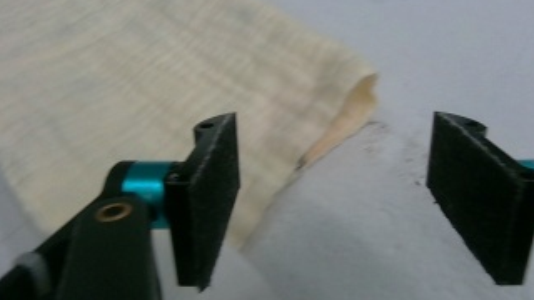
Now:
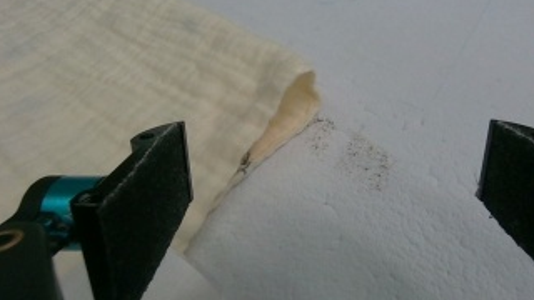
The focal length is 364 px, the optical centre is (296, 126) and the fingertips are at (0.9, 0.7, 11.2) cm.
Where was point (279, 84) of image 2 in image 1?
[342, 85]
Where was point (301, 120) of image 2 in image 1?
[355, 122]
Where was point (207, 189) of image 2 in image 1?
[264, 187]
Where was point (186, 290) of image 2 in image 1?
[244, 290]
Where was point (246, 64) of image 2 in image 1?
[304, 60]
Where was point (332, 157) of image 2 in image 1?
[387, 161]
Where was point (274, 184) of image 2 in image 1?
[328, 185]
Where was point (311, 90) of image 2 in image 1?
[370, 93]
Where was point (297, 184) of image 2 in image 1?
[352, 187]
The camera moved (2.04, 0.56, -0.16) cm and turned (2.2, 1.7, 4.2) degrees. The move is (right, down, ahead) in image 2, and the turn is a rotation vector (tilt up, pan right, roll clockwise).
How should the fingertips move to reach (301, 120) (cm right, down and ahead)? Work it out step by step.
In image 1: (355, 122)
Lens distortion: small
Corrected for the turn = (355, 122) rotated by (-2.2, -1.7, -4.2) degrees = (344, 132)
Disparity in x = 344 - 301 = 43 px
Pixels from centre = 344 - 296 = 48 px
Depth = (focal length * move right - pixels from centre * move ahead) / disparity = (364 * 2.04 - 48 * (-0.16)) / 43 = (742.56 - (-7.68)) / 43 = 750.24 / 43 = 17.4 cm
Right of the camera = (x - centre x) * depth / focal length = (301 - 296) * 17.4 / 364 = 0.2 cm
Down from the camera = (y - centre y) * depth / focal length = (120 - 126) * 17.4 / 364 = -0.3 cm
Offset = (right, down, depth) - fingertips = (0.2, -0.3, 17.4) - (0.9, 0.7, 11.2) = (-0.7, -1.0, 6.2) cm
Between the fingers? no
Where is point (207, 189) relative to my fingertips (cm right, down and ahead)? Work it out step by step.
In image 1: (264, 187)
Lens distortion: small
Corrected for the turn = (264, 187) rotated by (-2.2, -1.7, -4.2) degrees = (258, 204)
Disparity in x = 258 - 207 = 51 px
Pixels from centre = 258 - 296 = -38 px
Depth = (focal length * move right - pixels from centre * move ahead) / disparity = (364 * 2.04 - (-38) * (-0.16)) / 51 = (742.56 - 6.08) / 51 = 736.48 / 51 = 14.4 cm
Right of the camera = (x - centre x) * depth / focal length = (207 - 296) * 14.4 / 364 = -3.5 cm
Down from the camera = (y - centre y) * depth / focal length = (189 - 126) * 14.4 / 364 = 2.5 cm
Offset = (right, down, depth) - fingertips = (-3.5, 2.5, 14.4) - (0.9, 0.7, 11.2) = (-4.4, 1.8, 3.2) cm
Between the fingers? no
